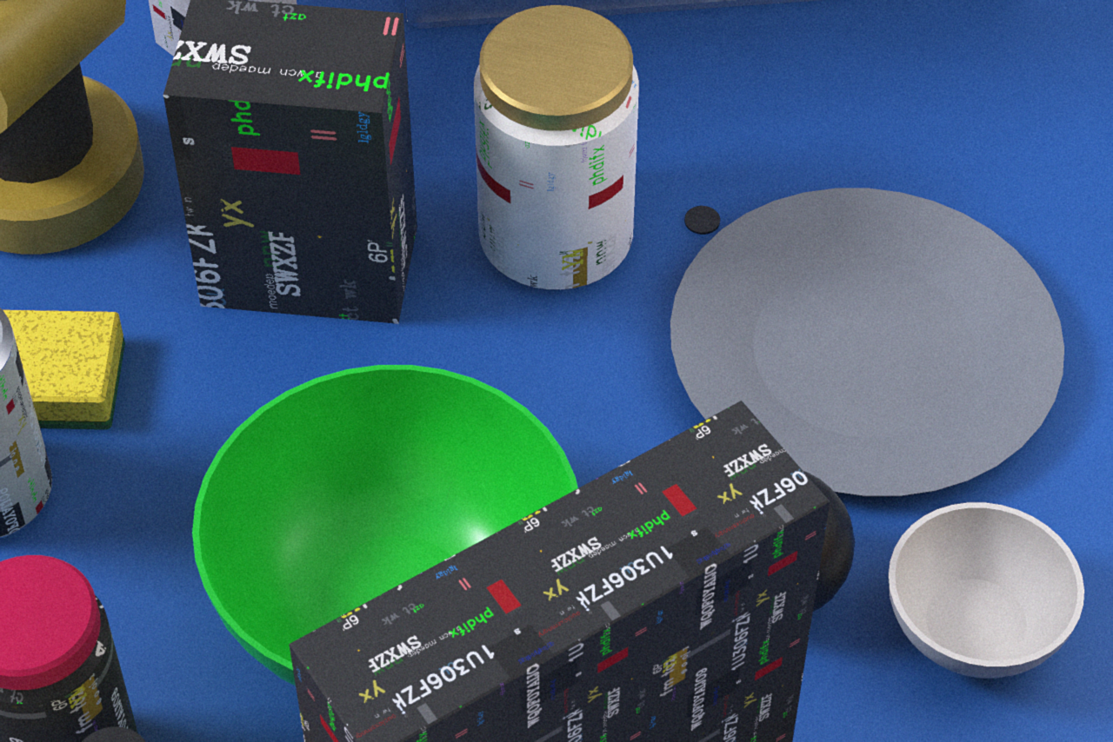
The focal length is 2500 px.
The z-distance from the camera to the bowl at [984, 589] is 3.9 feet.
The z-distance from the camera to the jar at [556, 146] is 4.0 feet.
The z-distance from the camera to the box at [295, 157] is 4.0 feet.
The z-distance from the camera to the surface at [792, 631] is 3.2 feet.
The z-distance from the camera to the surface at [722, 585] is 3.0 feet.
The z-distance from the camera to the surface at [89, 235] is 4.4 feet.
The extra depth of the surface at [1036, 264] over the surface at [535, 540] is 1.4 feet.
